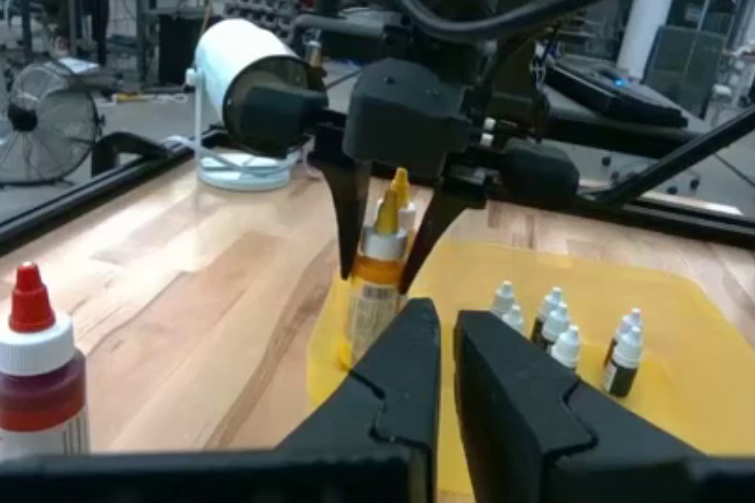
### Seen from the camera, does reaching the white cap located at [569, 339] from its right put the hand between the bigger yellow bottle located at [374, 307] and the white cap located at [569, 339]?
No.

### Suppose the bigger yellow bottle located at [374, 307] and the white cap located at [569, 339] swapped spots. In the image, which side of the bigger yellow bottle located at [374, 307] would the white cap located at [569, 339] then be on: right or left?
Left.

